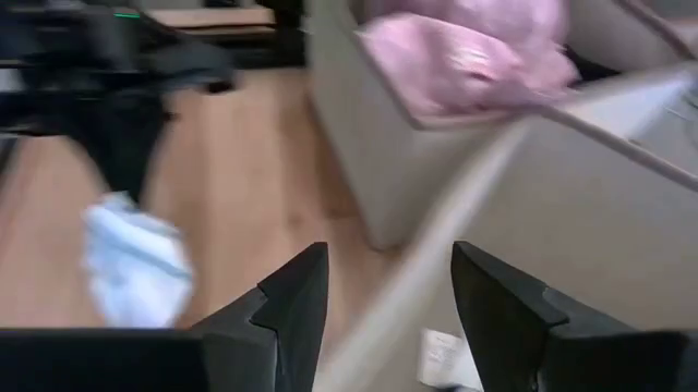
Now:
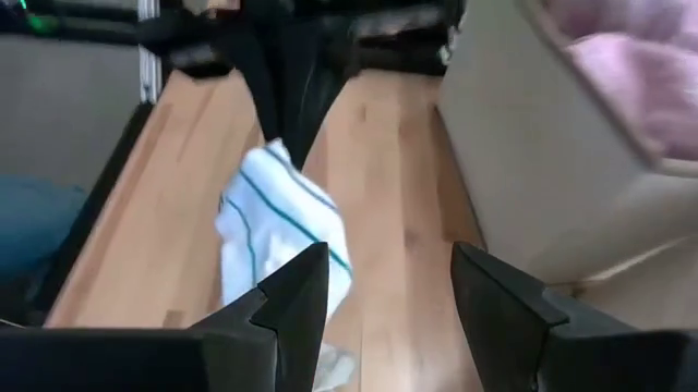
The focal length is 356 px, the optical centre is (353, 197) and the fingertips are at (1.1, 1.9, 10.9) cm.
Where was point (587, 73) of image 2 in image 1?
[372, 54]
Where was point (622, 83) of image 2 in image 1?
[408, 56]
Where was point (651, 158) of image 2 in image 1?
[418, 119]
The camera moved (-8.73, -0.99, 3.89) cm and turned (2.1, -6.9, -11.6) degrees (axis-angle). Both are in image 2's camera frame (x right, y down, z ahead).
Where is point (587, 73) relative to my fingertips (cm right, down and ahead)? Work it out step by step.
In image 1: (372, 54)
Lens distortion: small
With the camera's turn undone = (372, 54) rotated by (-2.1, 6.9, 11.6) degrees = (442, 77)
Shift in x = 442 - 587 = -145 px
Pixels from centre = 442 - 353 = 89 px
Depth = (focal length * move right - pixels from centre * move ahead) / shift = (356 * (-8.73) - 89 * 3.89) / (-145) = (-3107.88 - 346.21) / (-145) = -3454.09 / (-145) = 23.8 cm
Right of the camera ≈ 15.8 cm
Down from the camera ≈ -8.4 cm
From the fingertips = (right, down, depth) - fingertips = (15.8, -8.4, 23.8) - (1.1, 1.9, 10.9) = (14.7, -10.3, 12.9) cm
Between the fingers? no
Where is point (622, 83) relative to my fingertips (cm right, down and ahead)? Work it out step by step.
In image 1: (408, 56)
Lens distortion: small
With the camera's turn undone = (408, 56) rotated by (-2.1, 6.9, 11.6) degrees = (478, 85)
Shift in x = 478 - 622 = -144 px
Pixels from centre = 478 - 353 = 125 px
Depth = (focal length * move right - pixels from centre * move ahead) / shift = (356 * (-8.73) - 125 * 3.89) / (-144) = (-3107.88 - 486.25) / (-144) = -3594.13 / (-144) = 25.0 cm
Right of the camera ≈ 19.2 cm
Down from the camera ≈ -8.1 cm
From the fingertips = (right, down, depth) - fingertips = (19.2, -8.1, 25.0) - (1.1, 1.9, 10.9) = (18.1, -10.0, 14.1) cm
Between the fingers? no
